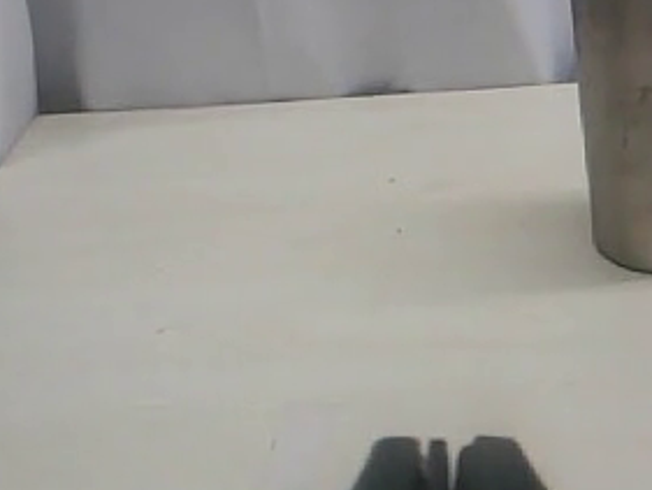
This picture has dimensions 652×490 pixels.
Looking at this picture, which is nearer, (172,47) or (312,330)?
(312,330)

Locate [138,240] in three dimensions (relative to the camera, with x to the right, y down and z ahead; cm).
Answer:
(-9.2, -0.2, 58.2)

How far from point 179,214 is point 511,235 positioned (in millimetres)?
175

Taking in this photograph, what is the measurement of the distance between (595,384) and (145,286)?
8.67 inches

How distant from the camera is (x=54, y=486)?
429mm

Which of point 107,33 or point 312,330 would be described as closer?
point 312,330

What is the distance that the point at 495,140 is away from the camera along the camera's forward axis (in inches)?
24.64

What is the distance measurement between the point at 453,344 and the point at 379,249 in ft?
0.290

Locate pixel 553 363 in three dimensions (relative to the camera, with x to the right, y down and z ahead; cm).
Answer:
(9.0, 4.7, 44.8)

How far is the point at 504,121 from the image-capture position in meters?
0.644

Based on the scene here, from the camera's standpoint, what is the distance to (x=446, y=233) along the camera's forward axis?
0.547 metres

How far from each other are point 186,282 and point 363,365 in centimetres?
11.4

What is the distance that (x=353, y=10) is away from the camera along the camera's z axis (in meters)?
0.679

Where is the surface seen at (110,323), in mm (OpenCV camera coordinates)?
(-94, 35, 520)

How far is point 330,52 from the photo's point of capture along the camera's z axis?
0.694m

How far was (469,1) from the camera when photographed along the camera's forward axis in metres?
0.668

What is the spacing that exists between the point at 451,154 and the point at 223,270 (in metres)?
0.150

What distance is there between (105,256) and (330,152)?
14.1 cm

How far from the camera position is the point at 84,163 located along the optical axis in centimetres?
66.8

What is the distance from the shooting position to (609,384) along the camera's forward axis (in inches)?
16.97
